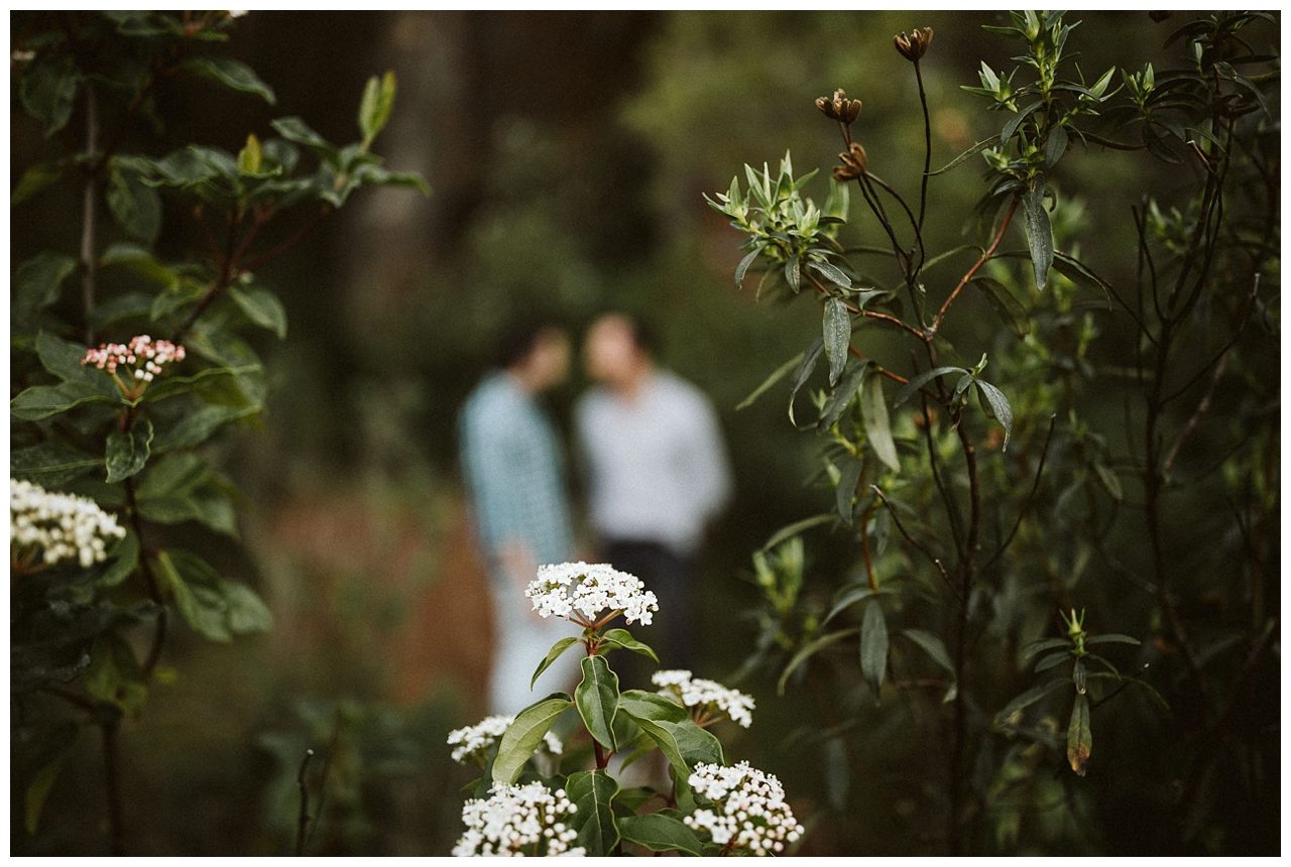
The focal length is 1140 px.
| distance from camera to the plaid shirt seen at <512, 471> (metres) | 3.5 |
| the man in white shirt seen at <650, 471> depth value (metres) | 3.7 |
| the dark trousers seen at <668, 614> camera distance (metres) | 3.6 |
| viewer distance to the blurred couple seen at <622, 488> (metres) | 3.7 |
| range to pixel <1259, 150> (metres) | 2.0 |
| depth at pixel <657, 454> (metres) | 3.7 |
| pixel <716, 118> distance from viewpoint (metres) | 4.4 |
